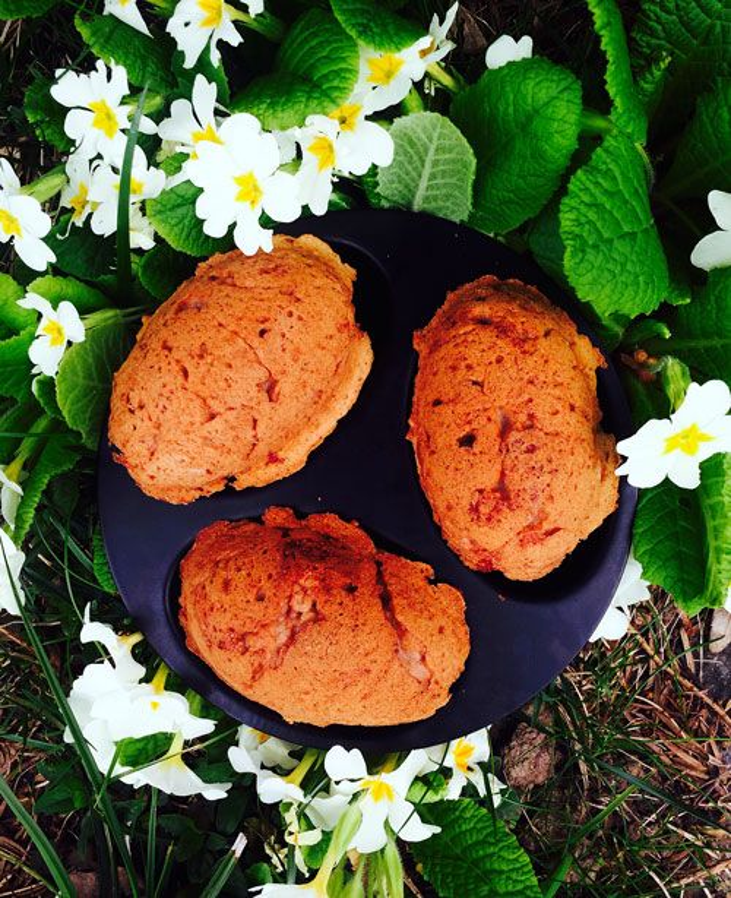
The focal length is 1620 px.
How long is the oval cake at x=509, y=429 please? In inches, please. 3.5 in
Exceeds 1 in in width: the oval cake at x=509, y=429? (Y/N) Y
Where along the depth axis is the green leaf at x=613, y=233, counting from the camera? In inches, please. 18.1 in
